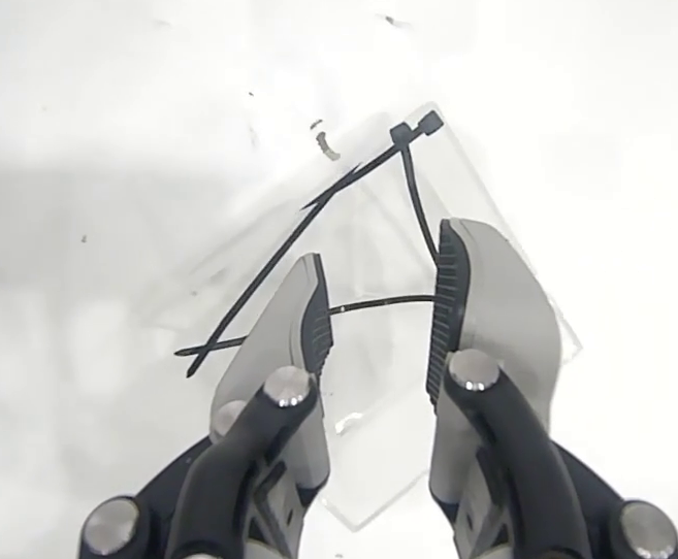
Input: Work out how far the spot at (224, 89) is from the camera's viewpoint. Measure in mm.
Output: 150 mm
Input: Depth to the spot at (237, 406), please. Measure in mm.
Output: 78 mm
Input: the depth at the spot at (347, 198)? Measure in mm.
Output: 168 mm
Input: Would you say the spot at (102, 363) is behind the spot at (515, 439), depth-wise, from the camera's view?
Output: yes
Input: Is the gap between the camera and the spot at (245, 300) smaller than 400 mm?
Output: yes
Input: Say the depth of the spot at (505, 135). Measure in mm.
Output: 171 mm
